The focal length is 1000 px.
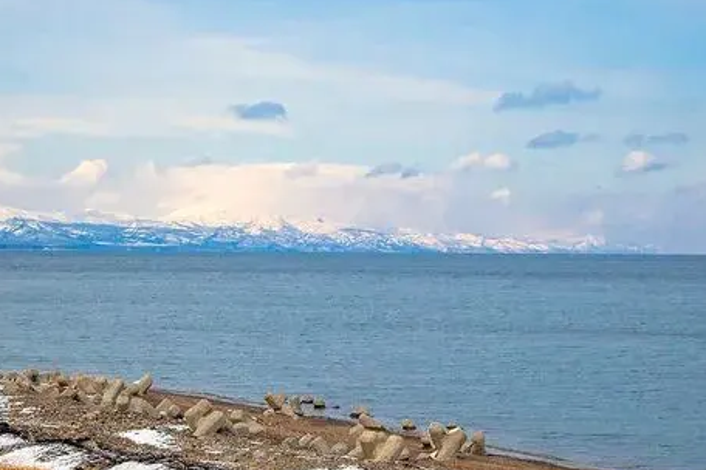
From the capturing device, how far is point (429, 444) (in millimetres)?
33524

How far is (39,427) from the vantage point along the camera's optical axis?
27012 millimetres

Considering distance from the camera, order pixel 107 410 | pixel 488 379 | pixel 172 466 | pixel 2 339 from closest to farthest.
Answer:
pixel 172 466, pixel 107 410, pixel 488 379, pixel 2 339

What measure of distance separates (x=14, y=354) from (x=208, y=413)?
37338mm

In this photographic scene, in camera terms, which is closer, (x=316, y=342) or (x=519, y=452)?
(x=519, y=452)

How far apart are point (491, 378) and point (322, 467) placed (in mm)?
34896

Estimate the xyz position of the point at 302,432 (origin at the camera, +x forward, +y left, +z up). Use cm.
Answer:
(3518, 179, -701)

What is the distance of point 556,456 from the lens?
35.6 meters

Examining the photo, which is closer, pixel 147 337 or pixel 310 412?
pixel 310 412

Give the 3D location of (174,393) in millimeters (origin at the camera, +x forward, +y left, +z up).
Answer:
(48126, 8702, -7736)

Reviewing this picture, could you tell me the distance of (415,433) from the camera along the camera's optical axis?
38014mm

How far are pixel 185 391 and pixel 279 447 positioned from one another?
23358 mm

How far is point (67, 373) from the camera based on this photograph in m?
55.2

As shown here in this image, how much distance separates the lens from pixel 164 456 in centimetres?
2115

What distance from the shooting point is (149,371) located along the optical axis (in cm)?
5679

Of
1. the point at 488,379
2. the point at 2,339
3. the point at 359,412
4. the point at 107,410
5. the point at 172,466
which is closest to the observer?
the point at 172,466

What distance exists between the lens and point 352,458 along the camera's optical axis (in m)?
25.9

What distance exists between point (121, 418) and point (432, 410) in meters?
19.0

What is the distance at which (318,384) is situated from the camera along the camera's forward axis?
54.1m

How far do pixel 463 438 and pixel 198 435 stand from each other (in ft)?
29.2

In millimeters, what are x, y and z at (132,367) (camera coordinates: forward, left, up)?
(59275, 13234, -7957)

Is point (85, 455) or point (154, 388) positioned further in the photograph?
point (154, 388)

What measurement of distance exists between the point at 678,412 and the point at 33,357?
127 ft
